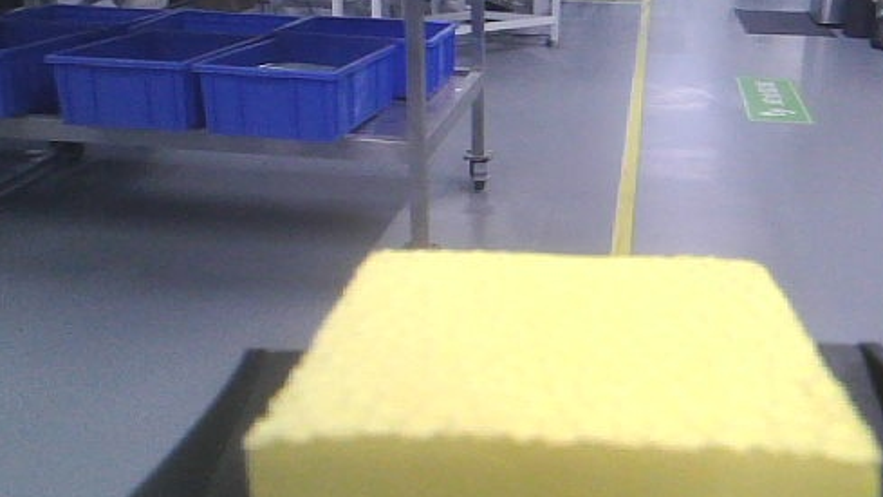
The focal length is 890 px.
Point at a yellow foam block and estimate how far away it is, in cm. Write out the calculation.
Pixel: (564, 429)
Endpoints: (246, 438), (873, 438)
Size in pixels = 873 - 246 = 627 px
Physical size ~ 5.0 cm
Distance from the camera = focal length * physical size / size in pixels = 890 * 5.0 / 627 = 7.1 cm
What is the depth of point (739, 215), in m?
2.641
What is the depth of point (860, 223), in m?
2.618
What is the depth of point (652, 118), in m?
3.510
